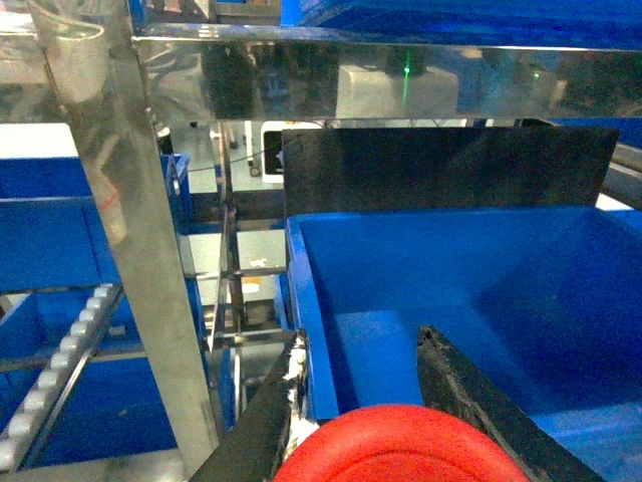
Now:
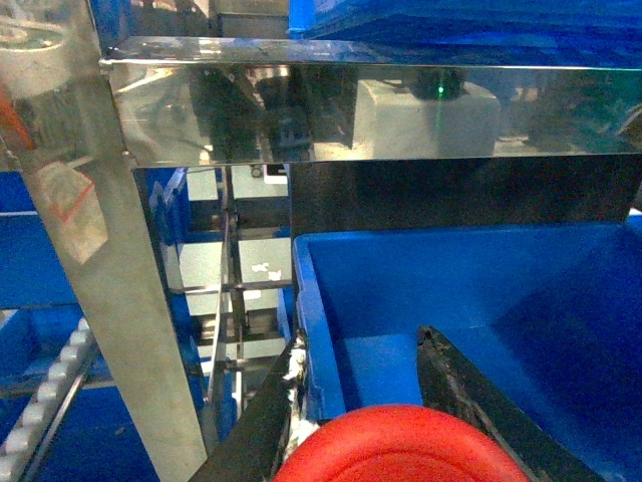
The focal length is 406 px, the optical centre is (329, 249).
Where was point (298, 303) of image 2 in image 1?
[290, 272]
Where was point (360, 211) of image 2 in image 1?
[348, 193]
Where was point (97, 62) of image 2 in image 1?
[130, 39]
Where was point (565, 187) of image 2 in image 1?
[538, 172]
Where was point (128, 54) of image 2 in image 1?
[151, 34]
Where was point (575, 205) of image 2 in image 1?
[548, 189]
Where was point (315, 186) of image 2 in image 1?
[306, 169]
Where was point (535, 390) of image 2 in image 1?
[510, 358]
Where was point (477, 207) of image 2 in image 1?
[457, 190]
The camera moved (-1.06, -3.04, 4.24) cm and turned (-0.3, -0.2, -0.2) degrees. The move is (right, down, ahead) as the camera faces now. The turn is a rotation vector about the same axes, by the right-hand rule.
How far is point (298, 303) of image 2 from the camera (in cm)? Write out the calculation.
Same point in image 1: (290, 272)
Lens distortion: small
With the camera's turn undone = (290, 272) rotated by (0.3, 0.2, 0.2) degrees = (291, 270)
Shift in y = 270 - 303 = -33 px
Pixels from centre = 270 - 249 = 21 px
Depth = (focal length × move down - pixels from centre × move ahead) / shift = (406 × (-3.04) - 21 × 4.24) / (-33) = (-1234.24 - 89.04) / (-33) = -1323.28 / (-33) = 40.1 cm
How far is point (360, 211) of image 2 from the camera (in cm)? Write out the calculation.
Same point in image 1: (348, 193)
Lens distortion: small
With the camera's turn undone = (348, 193) rotated by (0.3, 0.2, 0.2) degrees = (350, 191)
Shift in y = 191 - 211 = -20 px
Pixels from centre = 191 - 249 = -58 px
Depth = (focal length × move down - pixels from centre × move ahead) / shift = (406 × (-3.04) - (-58) × 4.24) / (-20) = (-1234.24 - (-245.92)) / (-20) = -988.32 / (-20) = 49.4 cm
